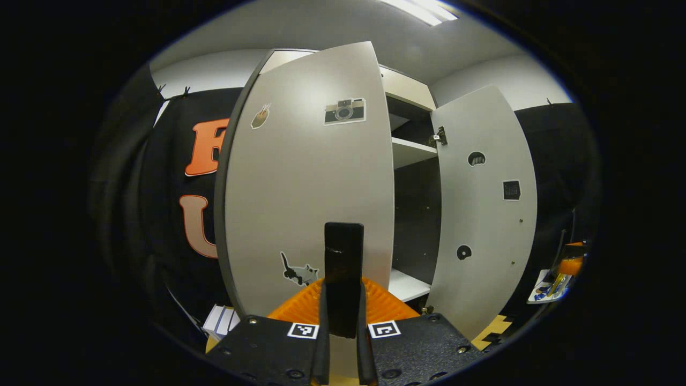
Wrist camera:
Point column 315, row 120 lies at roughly 15.7cm from the camera.
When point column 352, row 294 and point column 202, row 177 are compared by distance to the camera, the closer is point column 352, row 294.
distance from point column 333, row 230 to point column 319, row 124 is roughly 11.7cm
